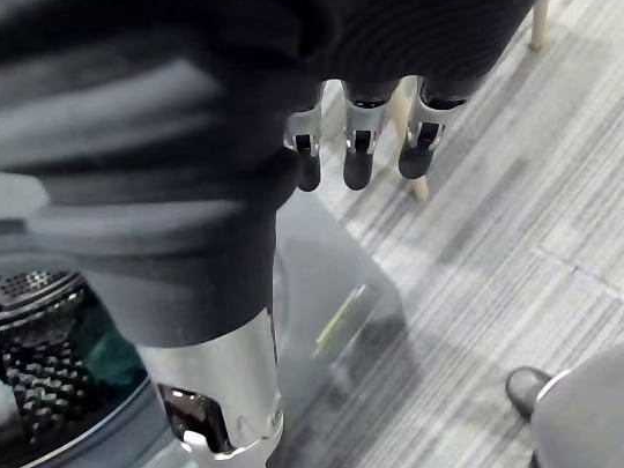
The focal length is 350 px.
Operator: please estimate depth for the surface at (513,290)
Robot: 54.1 cm.
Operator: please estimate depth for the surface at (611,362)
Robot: 19.6 cm.
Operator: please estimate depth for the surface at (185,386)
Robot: 6.2 cm.
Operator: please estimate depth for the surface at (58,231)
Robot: 5.6 cm.
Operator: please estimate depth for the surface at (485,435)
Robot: 48.5 cm.
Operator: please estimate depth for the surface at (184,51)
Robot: 4.5 cm.
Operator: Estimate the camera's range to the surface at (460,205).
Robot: 62.7 cm.
